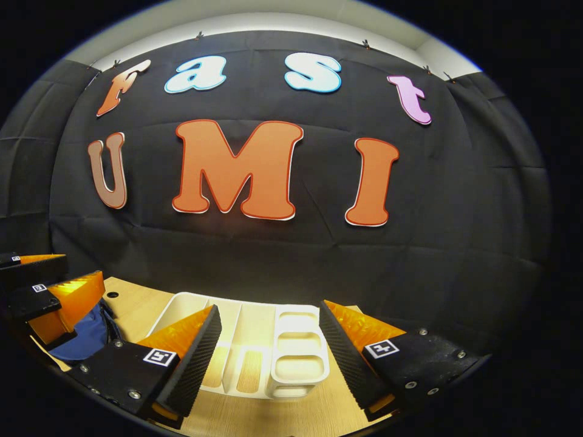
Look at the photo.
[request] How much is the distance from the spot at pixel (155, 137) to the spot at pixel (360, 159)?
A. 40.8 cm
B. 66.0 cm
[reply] B
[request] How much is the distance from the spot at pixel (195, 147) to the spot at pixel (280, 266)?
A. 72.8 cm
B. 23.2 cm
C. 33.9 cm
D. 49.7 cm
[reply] D
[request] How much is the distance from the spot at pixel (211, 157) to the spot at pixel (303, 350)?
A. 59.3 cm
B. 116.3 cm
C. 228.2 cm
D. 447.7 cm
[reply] A
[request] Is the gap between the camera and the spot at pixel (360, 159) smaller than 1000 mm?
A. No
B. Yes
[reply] B
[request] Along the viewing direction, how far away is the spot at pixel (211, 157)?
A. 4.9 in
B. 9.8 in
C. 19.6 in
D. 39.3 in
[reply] C
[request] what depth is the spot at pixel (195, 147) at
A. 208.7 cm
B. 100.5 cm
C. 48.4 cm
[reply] C
